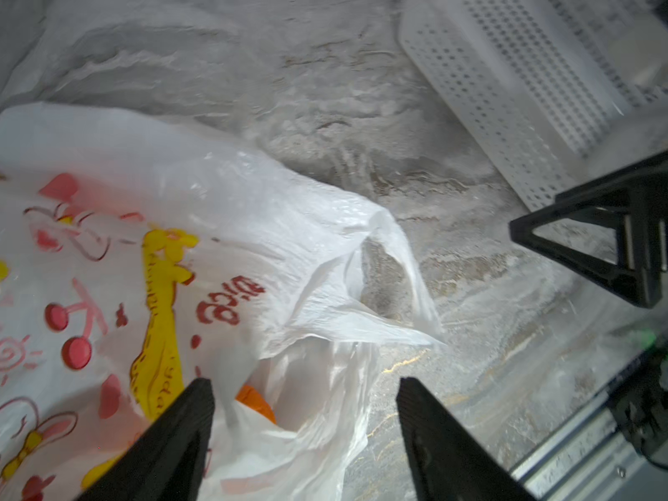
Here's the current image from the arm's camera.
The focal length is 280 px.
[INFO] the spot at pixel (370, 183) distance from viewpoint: 320 millimeters
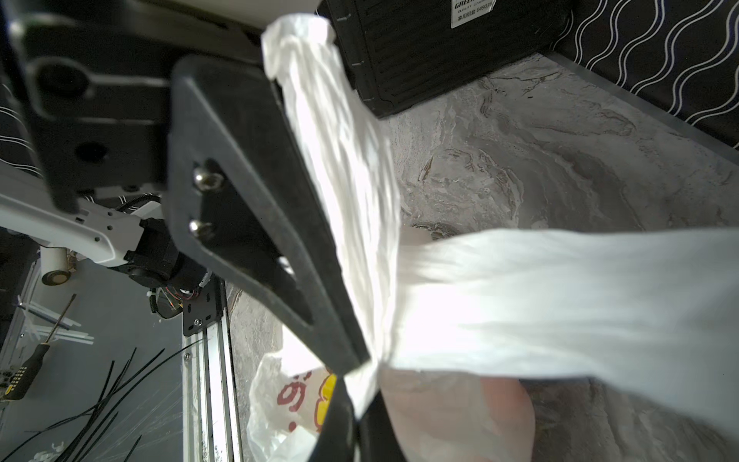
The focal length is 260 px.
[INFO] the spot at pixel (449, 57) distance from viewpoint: 450 millimeters
